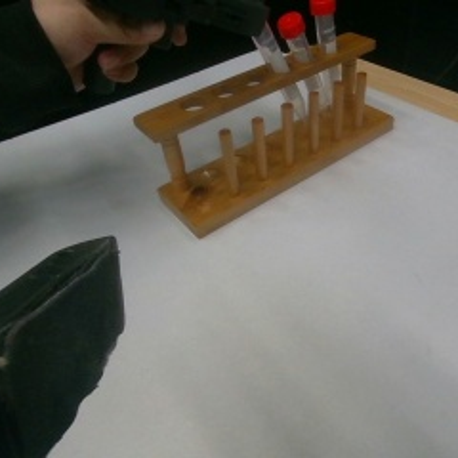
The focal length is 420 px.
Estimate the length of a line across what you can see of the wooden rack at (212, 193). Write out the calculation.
Physical span ≈ 19.3 cm
Edges: (170, 175), (363, 96)
Span in pixels = sqrt((363 - 170)^2 + (175 - 96)^2) = 209 px
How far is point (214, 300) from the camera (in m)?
0.289
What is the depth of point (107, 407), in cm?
23.6
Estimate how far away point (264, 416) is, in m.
0.228
